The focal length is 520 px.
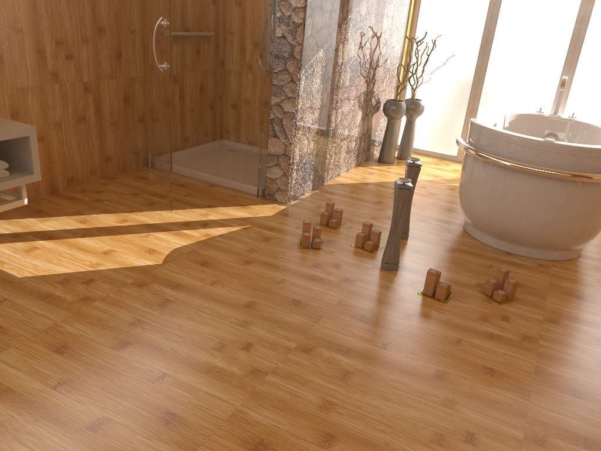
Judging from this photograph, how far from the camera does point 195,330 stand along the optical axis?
204 centimetres

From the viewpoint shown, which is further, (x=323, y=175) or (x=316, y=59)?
(x=323, y=175)

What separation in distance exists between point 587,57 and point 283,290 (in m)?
3.42

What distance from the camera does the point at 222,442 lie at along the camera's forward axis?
1.53 meters

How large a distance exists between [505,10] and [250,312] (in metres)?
3.63

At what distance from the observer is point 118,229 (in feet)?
9.28

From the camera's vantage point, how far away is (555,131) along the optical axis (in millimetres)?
4103

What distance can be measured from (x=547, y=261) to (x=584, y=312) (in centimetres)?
55

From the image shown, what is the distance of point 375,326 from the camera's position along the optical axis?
218 centimetres

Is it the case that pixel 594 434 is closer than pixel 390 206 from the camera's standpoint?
Yes

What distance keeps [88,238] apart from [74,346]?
938mm

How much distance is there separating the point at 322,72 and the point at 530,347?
206 centimetres

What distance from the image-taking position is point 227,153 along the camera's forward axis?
4389mm

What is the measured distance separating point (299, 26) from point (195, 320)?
71.3 inches

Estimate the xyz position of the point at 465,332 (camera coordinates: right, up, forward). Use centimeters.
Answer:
(70, -45, 220)

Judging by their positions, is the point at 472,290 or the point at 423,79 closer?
the point at 472,290

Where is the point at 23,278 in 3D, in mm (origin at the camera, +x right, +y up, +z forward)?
(-1211, -232, 2278)

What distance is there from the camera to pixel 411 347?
2.06m

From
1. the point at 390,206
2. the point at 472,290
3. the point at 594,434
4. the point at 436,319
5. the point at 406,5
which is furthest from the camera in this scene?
the point at 406,5

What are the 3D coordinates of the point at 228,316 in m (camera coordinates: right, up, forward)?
(-0.30, -0.37, 2.15)

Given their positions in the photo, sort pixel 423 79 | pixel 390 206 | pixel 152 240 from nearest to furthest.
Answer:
pixel 152 240, pixel 390 206, pixel 423 79

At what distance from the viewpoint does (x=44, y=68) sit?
297cm

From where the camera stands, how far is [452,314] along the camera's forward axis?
2327mm
